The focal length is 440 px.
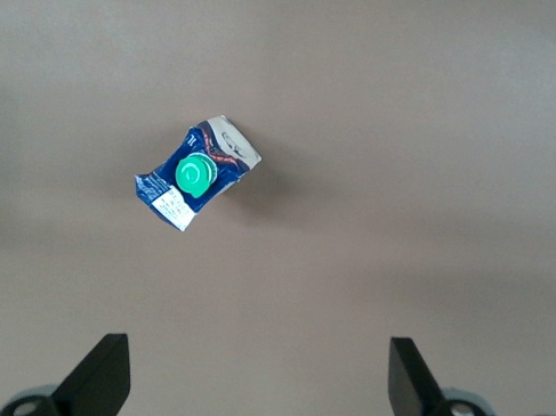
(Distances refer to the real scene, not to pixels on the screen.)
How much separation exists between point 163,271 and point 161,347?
113mm

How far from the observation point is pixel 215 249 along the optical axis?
0.600 metres

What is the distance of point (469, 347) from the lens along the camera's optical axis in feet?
2.019

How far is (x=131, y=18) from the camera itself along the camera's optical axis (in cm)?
53.6

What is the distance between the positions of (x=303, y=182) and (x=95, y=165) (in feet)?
0.893

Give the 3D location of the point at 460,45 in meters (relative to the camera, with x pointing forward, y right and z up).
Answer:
(0.523, 0.224, 0.200)

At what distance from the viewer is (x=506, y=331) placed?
0.607 metres

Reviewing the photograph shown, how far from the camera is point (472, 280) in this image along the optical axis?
0.593 metres

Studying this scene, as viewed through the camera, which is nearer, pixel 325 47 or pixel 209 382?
pixel 325 47

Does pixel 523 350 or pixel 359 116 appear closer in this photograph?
pixel 359 116

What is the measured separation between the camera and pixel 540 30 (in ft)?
1.689

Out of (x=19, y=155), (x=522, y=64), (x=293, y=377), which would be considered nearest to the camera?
(x=522, y=64)

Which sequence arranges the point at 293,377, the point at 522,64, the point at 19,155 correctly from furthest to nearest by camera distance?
the point at 293,377 → the point at 19,155 → the point at 522,64

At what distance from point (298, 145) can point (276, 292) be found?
0.203 m

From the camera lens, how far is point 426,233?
58.1 cm

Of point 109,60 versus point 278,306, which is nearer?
point 109,60

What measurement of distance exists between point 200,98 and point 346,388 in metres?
0.450

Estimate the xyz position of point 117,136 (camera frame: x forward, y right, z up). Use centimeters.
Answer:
(57.1, -20.7, 9.3)

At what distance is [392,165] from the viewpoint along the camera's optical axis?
56.2cm

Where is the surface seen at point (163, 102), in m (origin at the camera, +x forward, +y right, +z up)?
(0.558, -0.144, 0.135)

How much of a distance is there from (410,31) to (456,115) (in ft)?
0.392

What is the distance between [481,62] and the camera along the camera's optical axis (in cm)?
52.7

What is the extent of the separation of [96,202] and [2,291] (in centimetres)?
19.2
